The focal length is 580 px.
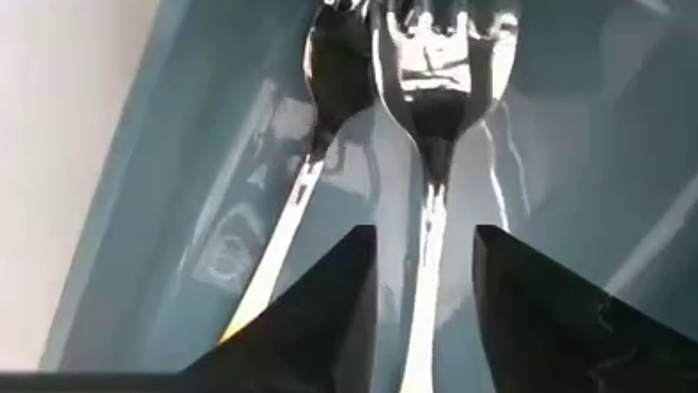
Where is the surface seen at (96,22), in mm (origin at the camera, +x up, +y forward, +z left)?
(39, 128, 56)

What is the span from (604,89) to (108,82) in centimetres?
11.9

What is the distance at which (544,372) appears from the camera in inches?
2.96

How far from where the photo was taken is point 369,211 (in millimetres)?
148

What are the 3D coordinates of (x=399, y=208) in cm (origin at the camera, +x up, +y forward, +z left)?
(-0.3, 14.8, -1.3)

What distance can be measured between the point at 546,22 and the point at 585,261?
67 millimetres

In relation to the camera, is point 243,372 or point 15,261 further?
point 15,261

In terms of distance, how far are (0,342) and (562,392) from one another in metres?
0.166

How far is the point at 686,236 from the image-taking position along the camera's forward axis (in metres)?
0.154

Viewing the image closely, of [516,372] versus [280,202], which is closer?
[516,372]

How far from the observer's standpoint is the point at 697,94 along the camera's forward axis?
0.137m

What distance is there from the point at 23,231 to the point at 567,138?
0.470 feet

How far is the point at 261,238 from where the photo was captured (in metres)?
0.153

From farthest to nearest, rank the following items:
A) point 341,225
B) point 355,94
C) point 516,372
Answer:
point 341,225, point 355,94, point 516,372

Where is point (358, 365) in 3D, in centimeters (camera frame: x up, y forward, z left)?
(-2.2, 7.6, -0.1)

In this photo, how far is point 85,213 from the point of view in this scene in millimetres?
153

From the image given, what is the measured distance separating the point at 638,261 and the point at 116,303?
0.476 ft

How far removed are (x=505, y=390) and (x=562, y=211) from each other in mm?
73

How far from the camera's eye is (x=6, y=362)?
0.589ft

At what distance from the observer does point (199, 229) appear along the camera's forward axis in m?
0.153

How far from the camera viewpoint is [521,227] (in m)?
0.152

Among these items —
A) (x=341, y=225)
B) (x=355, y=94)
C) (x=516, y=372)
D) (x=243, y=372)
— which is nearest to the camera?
(x=243, y=372)

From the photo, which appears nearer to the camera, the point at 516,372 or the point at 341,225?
the point at 516,372
